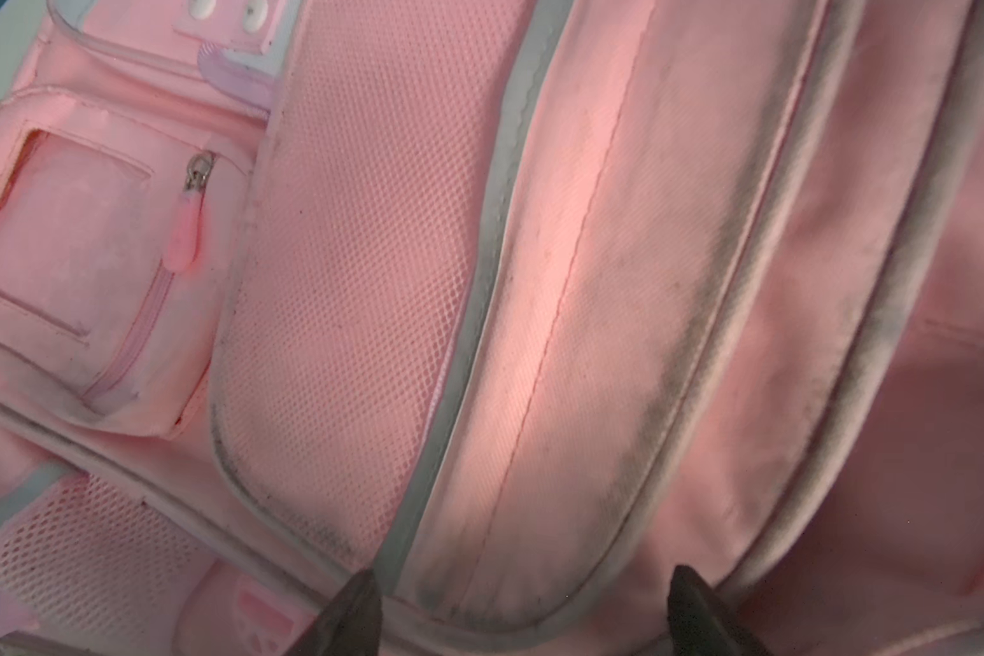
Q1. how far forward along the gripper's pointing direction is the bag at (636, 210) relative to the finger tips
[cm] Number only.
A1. 3

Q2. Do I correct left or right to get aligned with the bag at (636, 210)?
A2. right

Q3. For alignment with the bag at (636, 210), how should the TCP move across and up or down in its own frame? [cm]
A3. right by 3, up by 7

